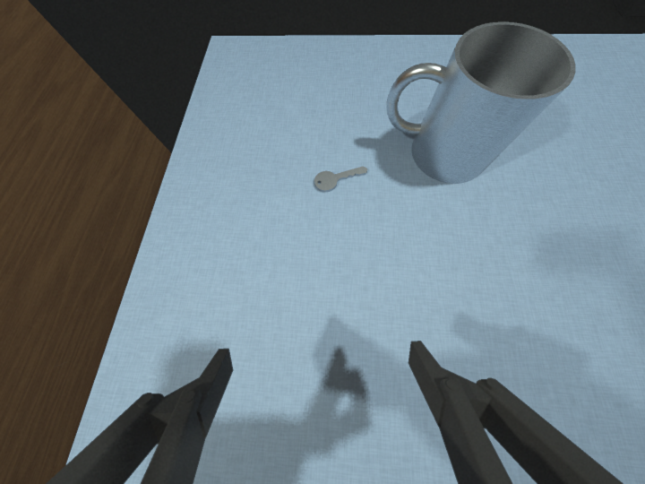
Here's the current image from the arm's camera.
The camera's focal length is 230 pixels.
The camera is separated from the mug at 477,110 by 15.7 cm.
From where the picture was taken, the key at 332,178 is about 22.8 cm away.
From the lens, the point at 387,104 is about 20.4 cm away.
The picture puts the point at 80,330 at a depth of 38.3 cm.
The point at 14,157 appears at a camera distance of 29.6 cm.
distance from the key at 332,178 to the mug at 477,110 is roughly 12.2 cm
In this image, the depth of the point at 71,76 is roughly 35.4 cm.
